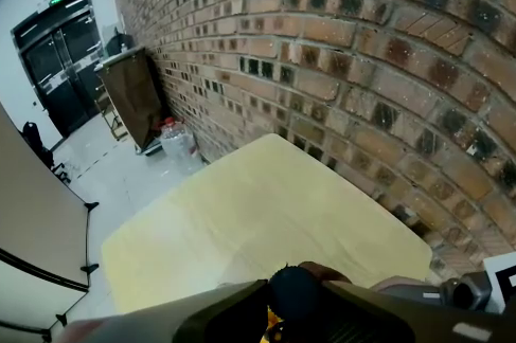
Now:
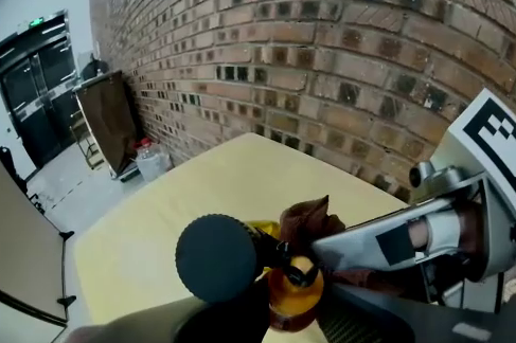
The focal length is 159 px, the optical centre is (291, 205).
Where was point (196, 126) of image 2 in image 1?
[219, 114]
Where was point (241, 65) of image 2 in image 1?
[266, 60]
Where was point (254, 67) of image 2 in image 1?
[281, 65]
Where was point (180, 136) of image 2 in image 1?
[204, 119]
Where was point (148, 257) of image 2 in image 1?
[170, 270]
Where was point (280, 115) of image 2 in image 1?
[305, 122]
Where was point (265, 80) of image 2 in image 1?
[291, 82]
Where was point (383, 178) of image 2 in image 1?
[403, 209]
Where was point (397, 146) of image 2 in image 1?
[426, 184]
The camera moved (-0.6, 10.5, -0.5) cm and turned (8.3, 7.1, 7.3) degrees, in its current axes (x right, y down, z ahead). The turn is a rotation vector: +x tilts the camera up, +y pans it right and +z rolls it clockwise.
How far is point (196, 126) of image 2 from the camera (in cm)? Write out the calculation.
Match in image 1: (219, 114)
Lens distortion: too large to triangulate
Depth: about 69.6 cm
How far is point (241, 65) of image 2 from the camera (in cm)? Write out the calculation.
Match in image 1: (266, 60)
Lens distortion: too large to triangulate
Depth: about 38.5 cm
